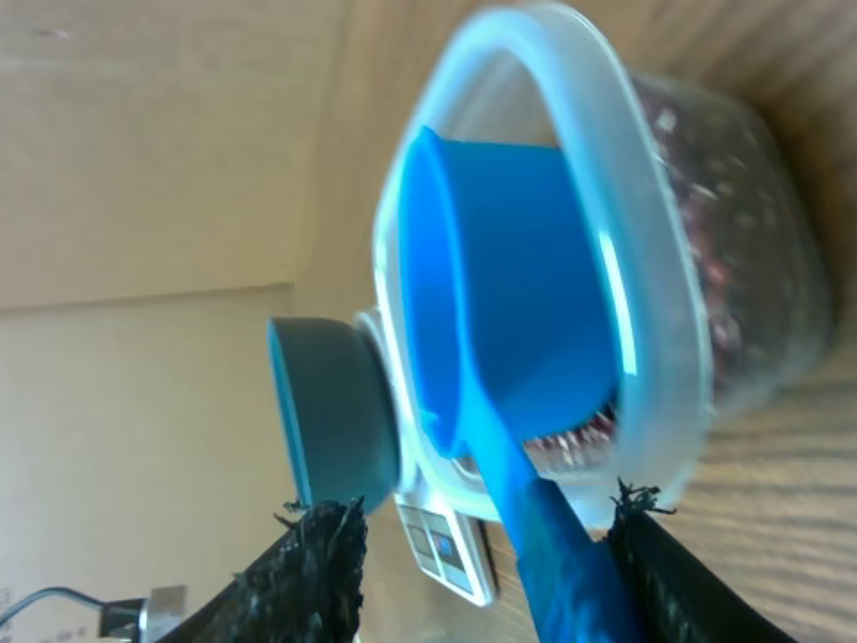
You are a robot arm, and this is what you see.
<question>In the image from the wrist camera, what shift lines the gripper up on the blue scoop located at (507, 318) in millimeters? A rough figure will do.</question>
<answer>right: 4; up: 19</answer>
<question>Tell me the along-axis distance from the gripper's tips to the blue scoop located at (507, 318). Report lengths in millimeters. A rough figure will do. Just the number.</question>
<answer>43</answer>
